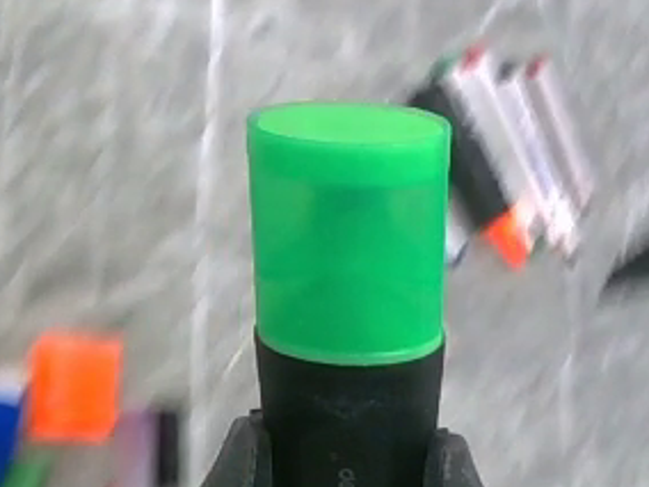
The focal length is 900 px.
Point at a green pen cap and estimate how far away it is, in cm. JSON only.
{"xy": [348, 177], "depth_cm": 11.1}
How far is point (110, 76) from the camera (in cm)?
32.5
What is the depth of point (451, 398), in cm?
41.6
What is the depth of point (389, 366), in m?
0.13
